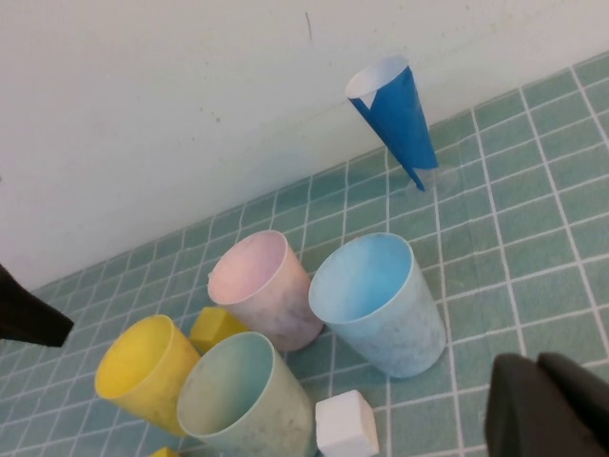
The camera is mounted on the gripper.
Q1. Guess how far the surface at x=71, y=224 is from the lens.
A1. The camera is 31.9 in from the surface at x=71, y=224.

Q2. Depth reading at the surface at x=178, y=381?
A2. 17.3 in or so.

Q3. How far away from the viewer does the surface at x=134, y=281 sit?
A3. Approximately 28.9 in.

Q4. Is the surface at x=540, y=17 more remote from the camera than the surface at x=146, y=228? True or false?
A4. False

